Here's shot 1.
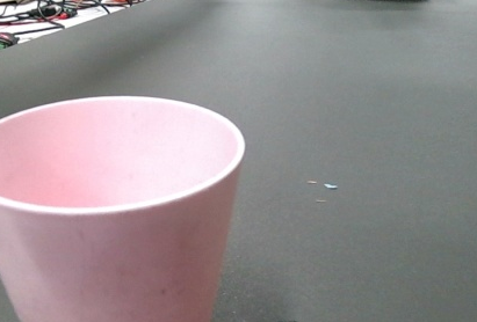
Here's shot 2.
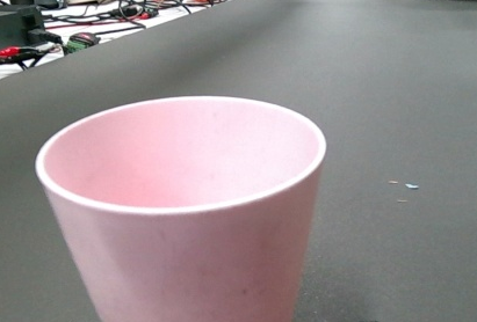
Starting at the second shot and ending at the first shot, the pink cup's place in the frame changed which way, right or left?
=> Left.
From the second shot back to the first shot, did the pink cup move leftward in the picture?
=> Yes.
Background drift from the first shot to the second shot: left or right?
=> Right.
